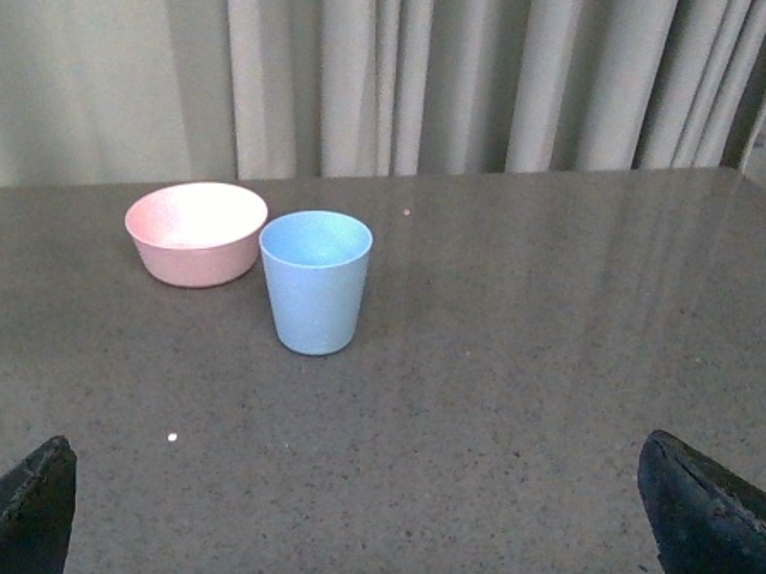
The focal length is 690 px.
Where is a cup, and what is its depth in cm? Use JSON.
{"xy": [316, 252], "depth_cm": 50.4}
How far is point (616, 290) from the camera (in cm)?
55.9
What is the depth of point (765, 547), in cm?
7.6
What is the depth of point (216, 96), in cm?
70.8
